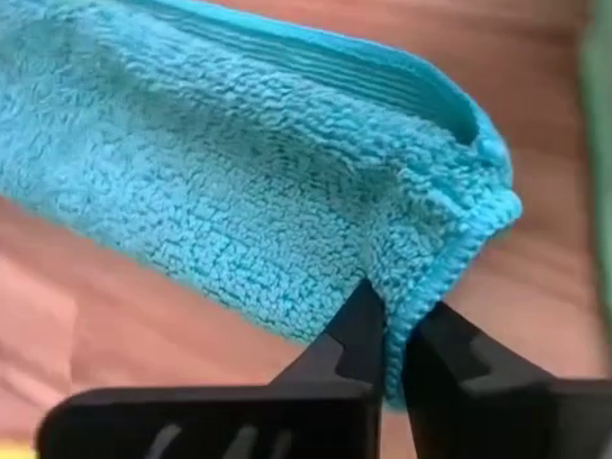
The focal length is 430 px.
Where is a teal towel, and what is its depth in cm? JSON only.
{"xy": [243, 144], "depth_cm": 12.2}
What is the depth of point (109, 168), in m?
0.14
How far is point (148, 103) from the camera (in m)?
0.13
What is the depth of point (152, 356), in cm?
15.6
